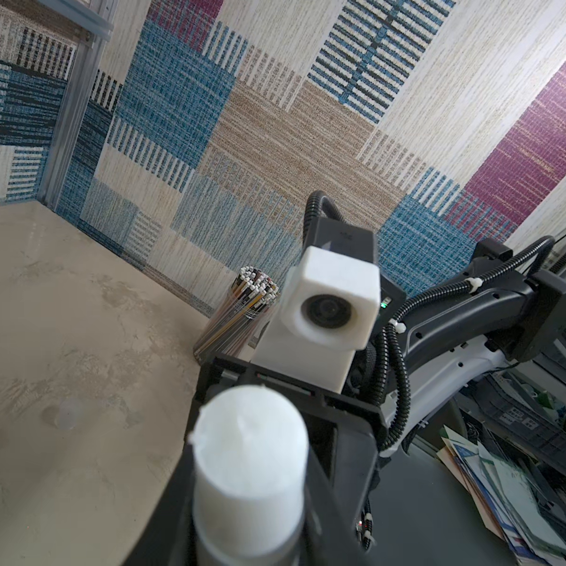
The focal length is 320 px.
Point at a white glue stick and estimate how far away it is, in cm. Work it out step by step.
Location: (249, 471)
Endpoints: (194, 475), (305, 475)
Span in pixels = 305 − 194 = 111 px
True span ≈ 2.1 cm
Distance from the camera = focal length × true span ÷ span in pixels = 320 × 2.1 ÷ 111 = 6.1 cm
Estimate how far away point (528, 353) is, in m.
0.355
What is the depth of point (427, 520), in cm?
58.7
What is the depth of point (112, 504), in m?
0.350
